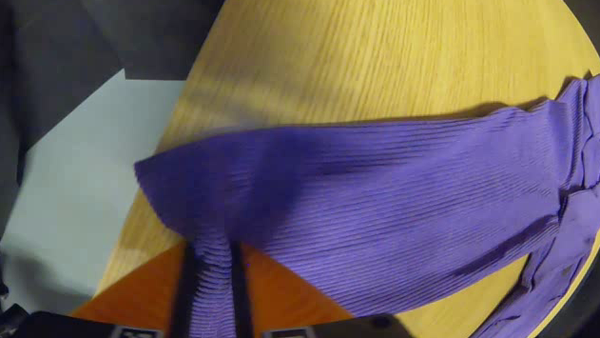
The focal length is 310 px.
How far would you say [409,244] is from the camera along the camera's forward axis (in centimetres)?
18.2

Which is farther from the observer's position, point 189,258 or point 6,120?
point 6,120

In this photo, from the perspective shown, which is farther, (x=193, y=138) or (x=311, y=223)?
(x=311, y=223)

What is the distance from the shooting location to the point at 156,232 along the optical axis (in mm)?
132

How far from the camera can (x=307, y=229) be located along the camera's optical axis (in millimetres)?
156

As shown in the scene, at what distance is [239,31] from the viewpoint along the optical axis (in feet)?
0.434

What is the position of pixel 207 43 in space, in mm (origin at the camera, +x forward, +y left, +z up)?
(128, 42, 68)

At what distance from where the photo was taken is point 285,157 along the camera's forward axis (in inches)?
5.74

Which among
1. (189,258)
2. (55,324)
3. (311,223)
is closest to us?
(55,324)

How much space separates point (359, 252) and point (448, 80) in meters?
0.133

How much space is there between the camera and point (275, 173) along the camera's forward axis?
0.478 ft

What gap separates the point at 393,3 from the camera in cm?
16.2

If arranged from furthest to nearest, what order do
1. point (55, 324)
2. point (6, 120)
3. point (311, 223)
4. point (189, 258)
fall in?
1. point (6, 120)
2. point (311, 223)
3. point (189, 258)
4. point (55, 324)

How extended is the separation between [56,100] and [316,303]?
0.735 m

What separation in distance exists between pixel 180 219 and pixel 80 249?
767mm

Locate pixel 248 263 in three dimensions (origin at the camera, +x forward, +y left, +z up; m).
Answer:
(0.123, 0.019, -0.046)

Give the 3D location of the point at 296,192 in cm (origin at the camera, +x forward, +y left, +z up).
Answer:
(15.1, 0.2, -1.3)

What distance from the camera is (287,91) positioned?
0.144 meters

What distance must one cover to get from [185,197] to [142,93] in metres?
0.661

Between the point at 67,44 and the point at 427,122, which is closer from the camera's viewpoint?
the point at 427,122

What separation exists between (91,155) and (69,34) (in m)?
0.354

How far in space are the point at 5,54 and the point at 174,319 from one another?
22.72 inches

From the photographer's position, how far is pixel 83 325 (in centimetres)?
5.7
